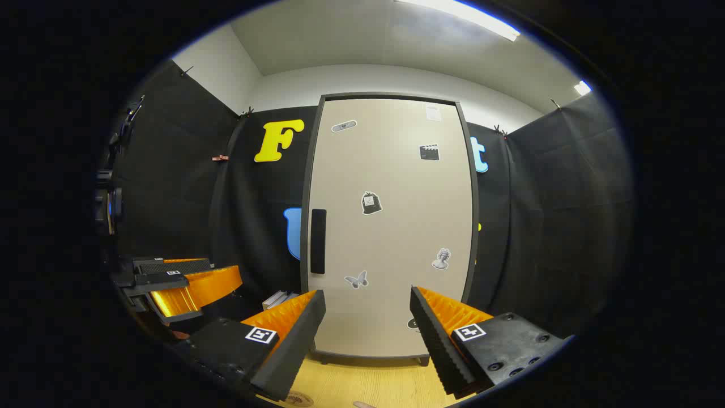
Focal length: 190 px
depth to point (345, 142) - 390mm
point (437, 98) distance from viewpoint - 365mm
depth at point (425, 175) - 356mm
direct distance point (419, 77)–point (425, 175) - 1412mm
point (338, 289)/point (477, 251) closer to camera - Point (338, 289)
